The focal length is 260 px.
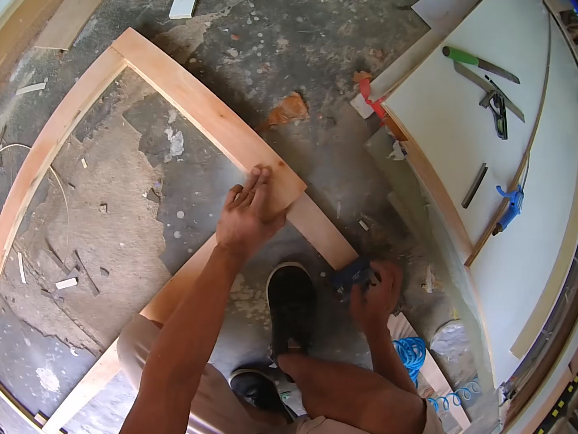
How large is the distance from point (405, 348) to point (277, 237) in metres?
0.44

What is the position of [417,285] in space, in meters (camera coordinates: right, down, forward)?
(0.351, 0.172, 0.609)

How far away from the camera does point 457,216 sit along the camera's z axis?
411mm

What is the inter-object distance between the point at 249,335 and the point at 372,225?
37.4cm

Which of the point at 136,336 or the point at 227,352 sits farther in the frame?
the point at 227,352

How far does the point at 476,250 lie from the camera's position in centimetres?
40.6

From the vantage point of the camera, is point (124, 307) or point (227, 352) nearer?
point (124, 307)

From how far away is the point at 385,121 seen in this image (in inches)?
15.72

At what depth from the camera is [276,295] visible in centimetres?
48.5

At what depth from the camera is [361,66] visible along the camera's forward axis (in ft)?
1.64

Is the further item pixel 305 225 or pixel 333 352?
pixel 333 352

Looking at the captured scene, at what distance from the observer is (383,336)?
41.7 centimetres

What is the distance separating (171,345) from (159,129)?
0.40m

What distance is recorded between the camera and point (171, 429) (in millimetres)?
169

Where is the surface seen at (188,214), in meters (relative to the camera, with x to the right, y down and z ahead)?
(-0.195, -0.006, 0.476)

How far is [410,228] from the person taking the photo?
0.47 meters

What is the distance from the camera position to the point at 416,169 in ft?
1.42

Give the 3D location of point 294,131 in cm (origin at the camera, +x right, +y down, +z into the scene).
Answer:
(1.5, -16.9, 49.4)

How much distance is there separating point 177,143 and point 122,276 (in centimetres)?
31.5

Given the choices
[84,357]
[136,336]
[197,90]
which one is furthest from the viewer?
[84,357]

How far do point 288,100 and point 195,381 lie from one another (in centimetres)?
50.1

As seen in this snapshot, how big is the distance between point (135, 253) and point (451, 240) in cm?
67.9

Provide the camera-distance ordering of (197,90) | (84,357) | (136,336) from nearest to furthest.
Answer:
(136,336) → (197,90) → (84,357)
